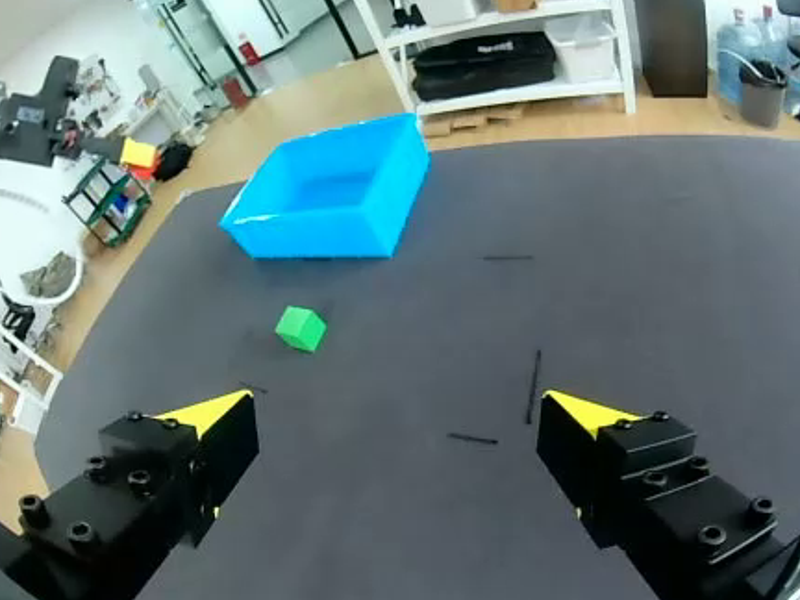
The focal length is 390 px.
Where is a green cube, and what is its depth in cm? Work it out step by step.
Pixel: (302, 330)
Edges: (279, 317), (321, 338)
Apparent span = √((321 − 279)² + (338 − 317)²) = 47 px
True span ≈ 4.5 cm
Depth = focal length × true span ÷ apparent span = 390 × 4.5 ÷ 47 = 37.3 cm
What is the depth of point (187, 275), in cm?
55.2
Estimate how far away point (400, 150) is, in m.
0.41
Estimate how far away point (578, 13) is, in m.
1.49
